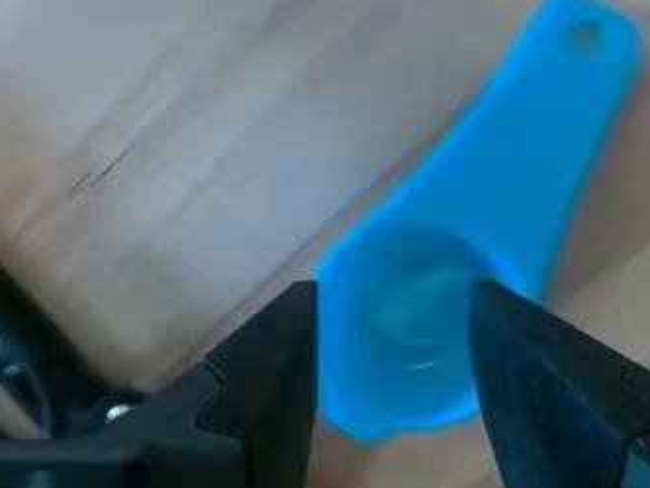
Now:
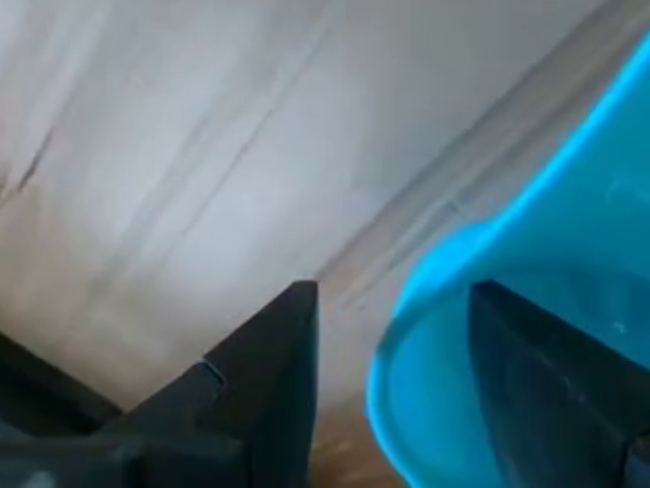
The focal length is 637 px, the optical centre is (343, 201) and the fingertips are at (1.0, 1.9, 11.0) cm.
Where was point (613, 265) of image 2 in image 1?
[447, 232]
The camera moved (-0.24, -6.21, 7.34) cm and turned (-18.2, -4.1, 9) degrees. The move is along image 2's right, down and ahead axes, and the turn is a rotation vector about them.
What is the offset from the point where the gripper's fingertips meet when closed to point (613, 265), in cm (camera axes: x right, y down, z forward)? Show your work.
In image 1: (447, 232)
Lens distortion: small
With the camera's turn undone = (447, 232) rotated by (18.2, 4.1, -9) degrees = (487, 3)
Disparity in y = 3 - 265 = -262 px
Pixels from centre = 3 - 201 = -198 px
Depth = (focal length · move down - pixels from centre · move ahead) / disparity = (637 · (-6.21) - (-198) · 7.34) / (-262) = (-3955.77 - (-1453.32)) / (-262) = -2502.45 / (-262) = 9.6 cm
Right of the camera = (x - centre x) · depth / focal length = (613 - 343) · 9.6 / 637 = 4.1 cm
Down from the camera = (y - centre y) · depth / focal length = (265 - 201) · 9.6 / 637 = 1.0 cm
From the fingertips = (right, down, depth) - fingertips = (4.1, 1.0, 9.6) - (1.0, 1.9, 11.0) = (3.1, -0.9, -1.4) cm
Between the fingers? maybe
